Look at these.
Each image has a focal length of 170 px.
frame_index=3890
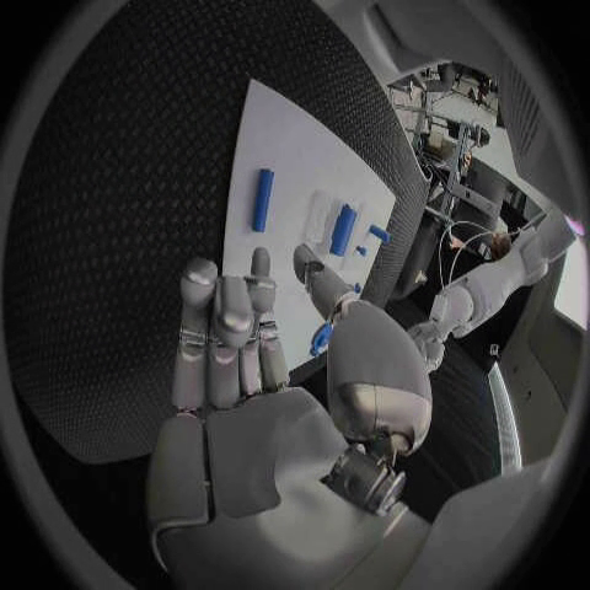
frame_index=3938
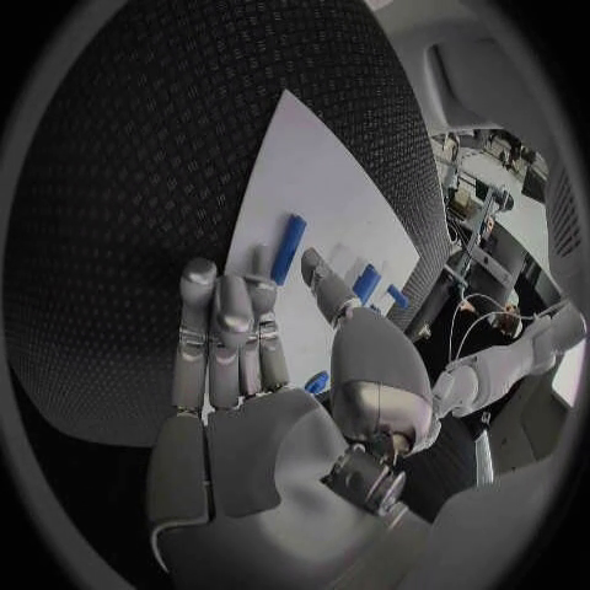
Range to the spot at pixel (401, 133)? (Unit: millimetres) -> About 133 mm from the camera.
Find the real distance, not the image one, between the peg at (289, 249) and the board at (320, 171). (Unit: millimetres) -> approx 59 mm
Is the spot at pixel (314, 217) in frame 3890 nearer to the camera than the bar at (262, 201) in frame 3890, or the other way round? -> Pretty sure it's the bar at (262, 201) in frame 3890.
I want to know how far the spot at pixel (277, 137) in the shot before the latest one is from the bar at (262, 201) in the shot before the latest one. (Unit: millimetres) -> Estimated: 57 mm.
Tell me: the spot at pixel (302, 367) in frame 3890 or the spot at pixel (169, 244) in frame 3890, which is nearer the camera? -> The spot at pixel (169, 244) in frame 3890 is the nearer one.
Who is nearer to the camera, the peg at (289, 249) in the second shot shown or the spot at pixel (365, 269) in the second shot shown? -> The nearer one is the peg at (289, 249) in the second shot shown.
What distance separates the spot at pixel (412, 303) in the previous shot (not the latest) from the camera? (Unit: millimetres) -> 2001 mm or so.
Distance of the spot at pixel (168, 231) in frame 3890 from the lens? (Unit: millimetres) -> Looks like 122 mm.
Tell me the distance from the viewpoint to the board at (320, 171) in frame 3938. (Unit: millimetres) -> 121 mm from the camera.
